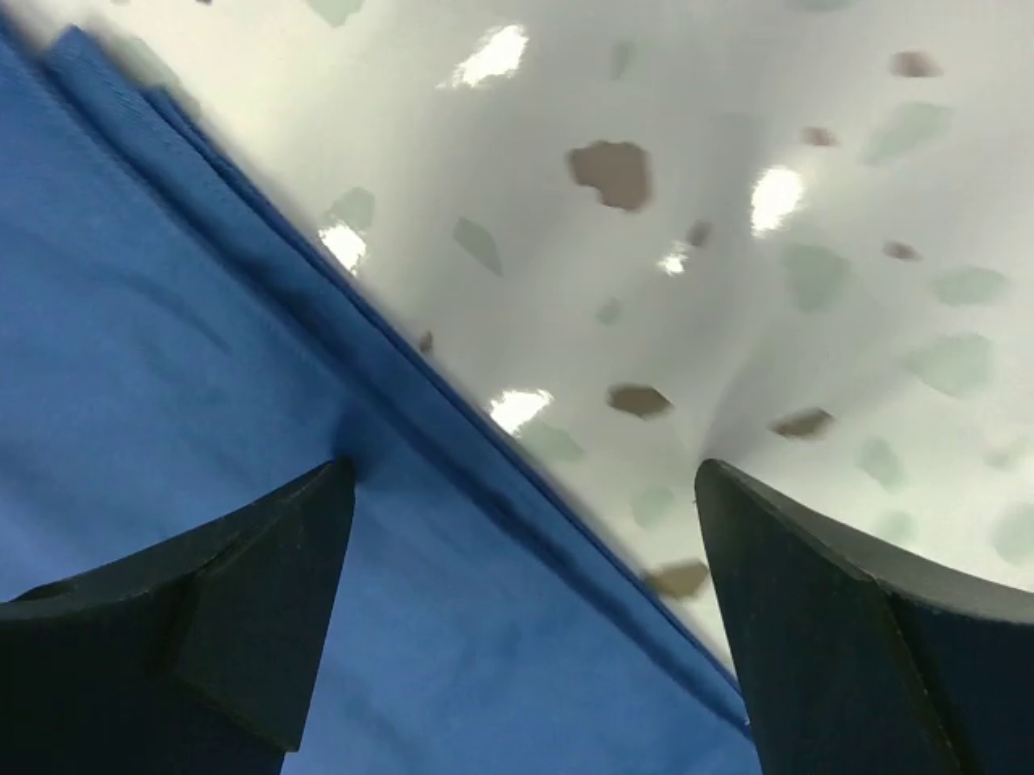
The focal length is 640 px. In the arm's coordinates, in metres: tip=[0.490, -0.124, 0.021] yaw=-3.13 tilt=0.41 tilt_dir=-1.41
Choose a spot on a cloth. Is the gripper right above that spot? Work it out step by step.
Cloth: at (188, 359)
Spot straight below the gripper: (526, 454)
Error right in the image ≈ -0.076 m
Error up in the image ≈ 0.027 m
Image right, in the arm's axes = (cos(yaw), sin(yaw)) = (cos(-3.13), sin(-3.13)) = (-1.000, -0.012)
Image up, in the arm's axes = (-sin(yaw), cos(yaw)) = (0.012, -1.000)
Move = error right × image right + error up × image up = -0.076 × (-1.000, -0.012) + 0.027 × (0.012, -1.000) = (0.076, -0.026) m
Target = tip + move = (0.490, -0.124) + (0.076, -0.026) = (0.566, -0.150) m
Length of the move = √(0.076² + (-0.026)²) = 0.080 m
Lined up (within 0.02 m)? 0.080 ≥ 0.02, so no
